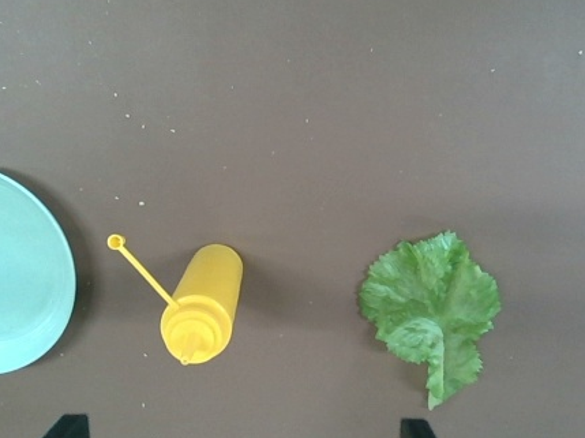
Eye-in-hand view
(1) Taking x as the pixel column, increasing rightward, which object would argmax over x return: the yellow squeeze bottle at (197, 318) or the green lettuce leaf?
Options: the yellow squeeze bottle | the green lettuce leaf
Solution: the green lettuce leaf
(2) Poking the green lettuce leaf so it drifts toward the yellow squeeze bottle at (197, 318): left or right side, as the camera sees it?
Options: right | left
Solution: right
